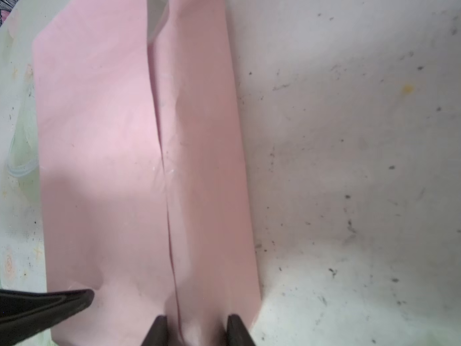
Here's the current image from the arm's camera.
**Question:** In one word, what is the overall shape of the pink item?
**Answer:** Rectangular

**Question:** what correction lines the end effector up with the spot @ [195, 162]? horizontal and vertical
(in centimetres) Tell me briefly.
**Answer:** 0.0 centimeters to the right and 5.7 centimeters up, roughly.

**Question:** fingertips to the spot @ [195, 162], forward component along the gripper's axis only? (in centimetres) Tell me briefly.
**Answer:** Close to 3.4 centimeters.

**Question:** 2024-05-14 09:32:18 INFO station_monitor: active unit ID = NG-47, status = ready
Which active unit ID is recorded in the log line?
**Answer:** The active unit ID recorded in the log line is NG-47.

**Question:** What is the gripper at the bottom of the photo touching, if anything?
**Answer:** Pink paper or similar sheet material

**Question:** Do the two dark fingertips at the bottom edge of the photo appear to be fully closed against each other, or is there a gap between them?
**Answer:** There is a gap between the two dark fingertips.

